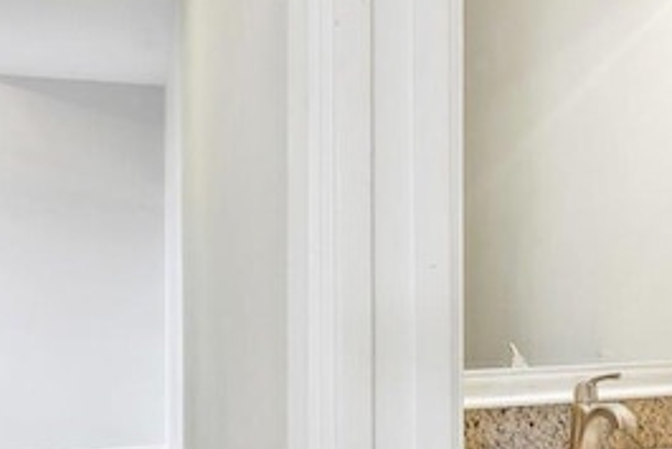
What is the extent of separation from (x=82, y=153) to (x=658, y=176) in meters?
4.20

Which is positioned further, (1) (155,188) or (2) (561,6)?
(1) (155,188)

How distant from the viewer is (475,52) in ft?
5.27

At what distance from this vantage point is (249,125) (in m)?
1.15

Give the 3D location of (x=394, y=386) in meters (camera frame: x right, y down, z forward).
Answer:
(0.05, 0.13, 0.67)

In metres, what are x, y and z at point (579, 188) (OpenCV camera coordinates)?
(0.51, -0.07, 1.67)

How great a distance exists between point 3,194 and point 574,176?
166 inches

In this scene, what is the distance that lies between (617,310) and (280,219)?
106cm

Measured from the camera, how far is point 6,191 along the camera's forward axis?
5155 mm

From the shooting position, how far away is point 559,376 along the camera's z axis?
1.59 m

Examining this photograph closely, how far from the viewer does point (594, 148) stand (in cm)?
168

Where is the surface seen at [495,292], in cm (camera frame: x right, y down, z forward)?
(31, 13, 159)

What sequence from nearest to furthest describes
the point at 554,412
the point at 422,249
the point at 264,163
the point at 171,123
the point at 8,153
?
the point at 422,249 → the point at 264,163 → the point at 554,412 → the point at 171,123 → the point at 8,153

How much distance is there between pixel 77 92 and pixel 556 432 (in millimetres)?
4353

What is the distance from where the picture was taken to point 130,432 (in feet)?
17.3

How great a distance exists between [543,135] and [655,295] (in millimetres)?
414

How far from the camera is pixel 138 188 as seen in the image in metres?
5.32

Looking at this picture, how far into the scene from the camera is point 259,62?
1039mm

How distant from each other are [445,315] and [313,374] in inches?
4.6

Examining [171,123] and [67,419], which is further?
[67,419]

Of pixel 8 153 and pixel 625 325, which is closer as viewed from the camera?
pixel 625 325

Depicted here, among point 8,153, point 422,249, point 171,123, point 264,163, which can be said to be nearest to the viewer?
point 422,249

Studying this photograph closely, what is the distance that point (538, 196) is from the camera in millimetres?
1646
